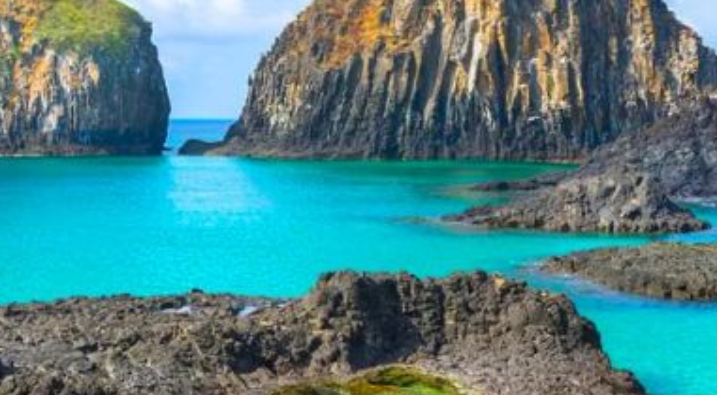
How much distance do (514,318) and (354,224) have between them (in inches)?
1507

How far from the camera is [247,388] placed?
29.0 m

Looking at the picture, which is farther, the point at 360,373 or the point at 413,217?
the point at 413,217

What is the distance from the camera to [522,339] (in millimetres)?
33048

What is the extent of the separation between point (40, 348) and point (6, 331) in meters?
2.58

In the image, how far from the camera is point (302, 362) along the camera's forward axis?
31.4 metres

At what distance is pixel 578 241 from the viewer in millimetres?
65479

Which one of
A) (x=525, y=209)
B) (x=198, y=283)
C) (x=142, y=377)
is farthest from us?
(x=525, y=209)

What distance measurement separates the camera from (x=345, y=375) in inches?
1227

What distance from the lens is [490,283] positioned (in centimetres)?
3538

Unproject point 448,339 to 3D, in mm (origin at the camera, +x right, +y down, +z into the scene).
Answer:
(2442, 3874, 33688)

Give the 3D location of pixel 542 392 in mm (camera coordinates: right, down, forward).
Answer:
(4286, 4556, 29106)

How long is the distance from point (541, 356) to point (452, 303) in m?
3.47

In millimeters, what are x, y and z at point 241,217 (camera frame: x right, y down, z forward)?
(-7428, 1265, 77584)

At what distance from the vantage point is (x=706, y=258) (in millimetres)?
54281

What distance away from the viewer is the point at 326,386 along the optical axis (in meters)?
30.2

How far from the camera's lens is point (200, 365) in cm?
2952

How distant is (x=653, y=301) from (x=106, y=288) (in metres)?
20.7

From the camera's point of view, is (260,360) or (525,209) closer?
(260,360)

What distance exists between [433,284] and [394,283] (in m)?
1.23

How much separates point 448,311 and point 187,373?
8628 millimetres

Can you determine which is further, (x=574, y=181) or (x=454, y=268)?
(x=574, y=181)

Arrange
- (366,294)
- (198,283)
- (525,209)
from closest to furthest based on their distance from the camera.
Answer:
1. (366,294)
2. (198,283)
3. (525,209)
